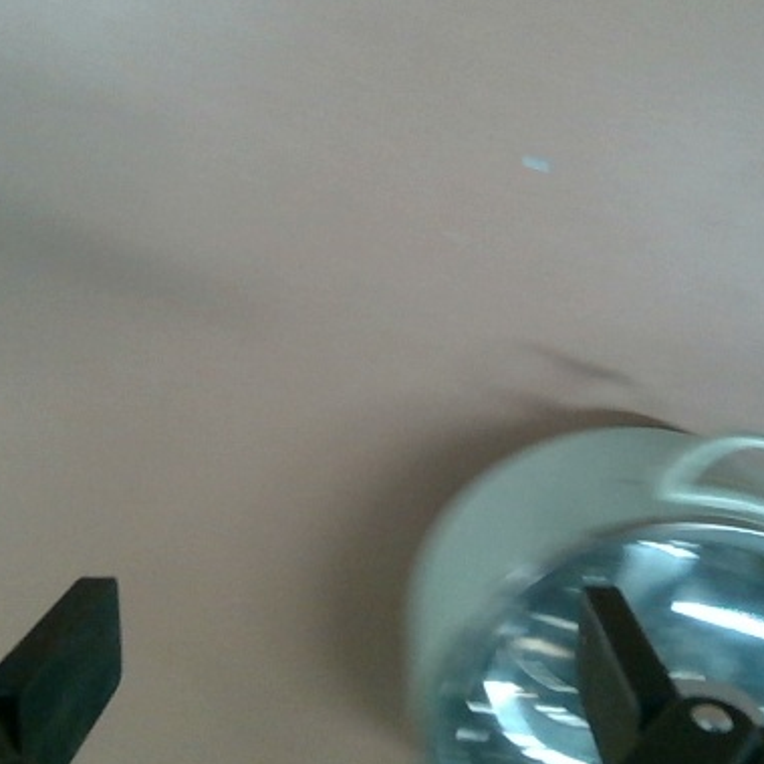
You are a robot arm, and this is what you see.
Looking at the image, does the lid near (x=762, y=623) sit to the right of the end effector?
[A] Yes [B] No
A
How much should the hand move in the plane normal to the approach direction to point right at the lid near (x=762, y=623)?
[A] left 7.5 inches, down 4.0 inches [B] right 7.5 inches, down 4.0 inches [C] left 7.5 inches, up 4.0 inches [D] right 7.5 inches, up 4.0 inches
B
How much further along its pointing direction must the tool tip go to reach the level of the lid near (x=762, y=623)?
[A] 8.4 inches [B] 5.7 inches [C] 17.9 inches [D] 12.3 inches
A
